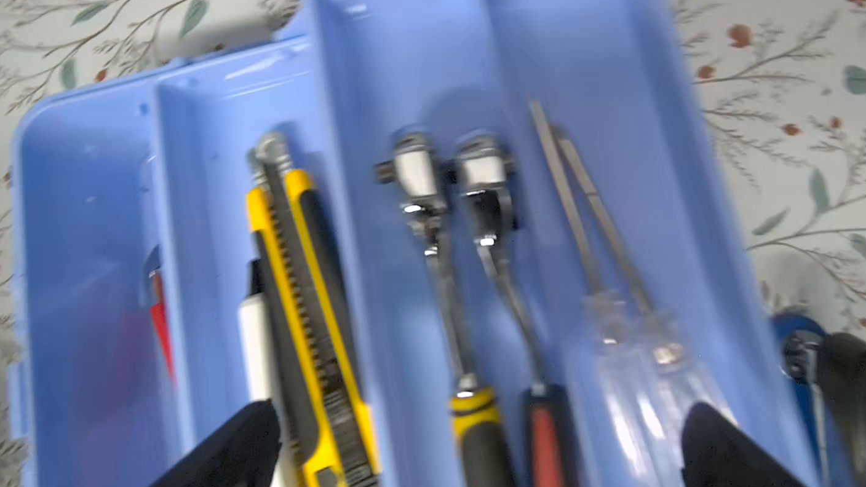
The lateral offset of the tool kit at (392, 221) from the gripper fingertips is 3 centimetres left.
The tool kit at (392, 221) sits 15 centimetres from the camera.
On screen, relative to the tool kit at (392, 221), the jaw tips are lower.
